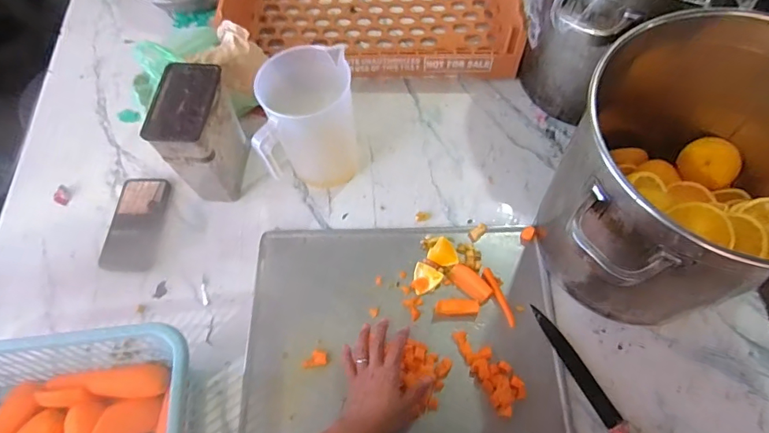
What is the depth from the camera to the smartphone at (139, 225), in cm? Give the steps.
Opposite edges: (145, 178), (123, 272)
Real size across the line of sight ≈ 16.2 cm
Apparent size = √((145 - 123)² + (272 - 178)²) = 97 px
Focal length ≈ 440 px
Depth = focal length × real size / apparent size = 440 × 16.2 / 97 = 73.5 cm
